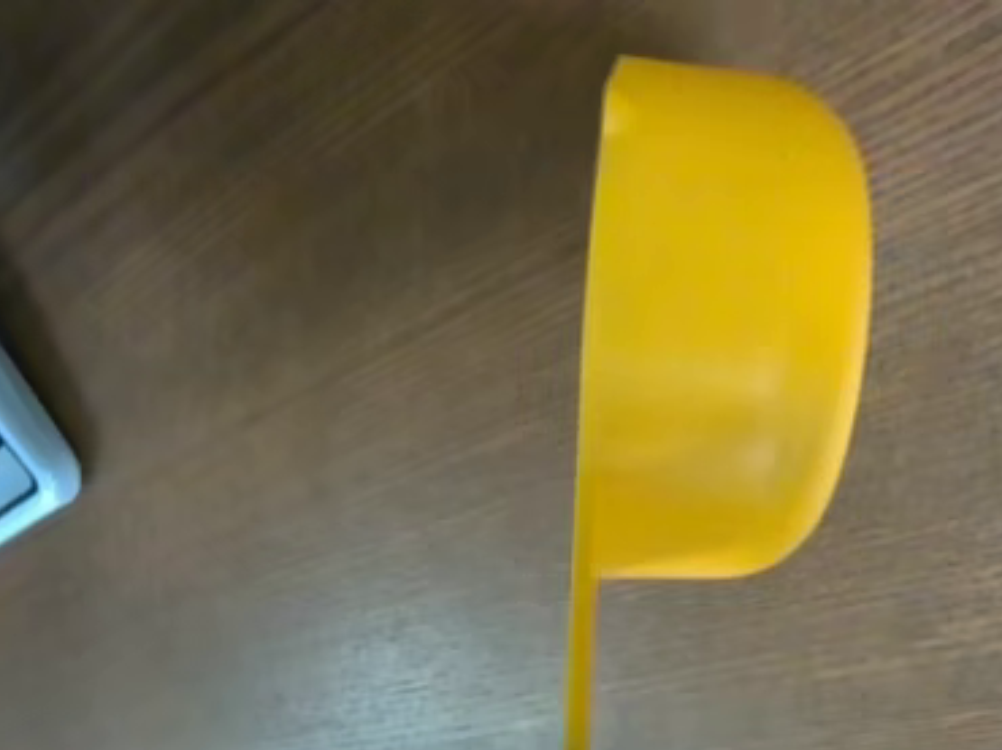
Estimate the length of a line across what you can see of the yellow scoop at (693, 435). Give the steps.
Physical size ≈ 3.0 cm
Edge pixels: (580, 427), (847, 446)
Apparent size = sqrt((847 - 580)^2 + (446 - 427)^2) = 268 px
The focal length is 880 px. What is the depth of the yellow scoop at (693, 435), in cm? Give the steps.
Depth = focal length * physical size / apparent size = 880 * 3.0 / 268 = 9.9 cm
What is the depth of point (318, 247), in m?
0.22
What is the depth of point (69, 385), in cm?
27.7
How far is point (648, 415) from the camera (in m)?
0.09
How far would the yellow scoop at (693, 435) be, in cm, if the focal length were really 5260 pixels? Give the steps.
Depth = focal length * physical size / apparent size = 5260 * 3.0 / 268 = 58.9 cm
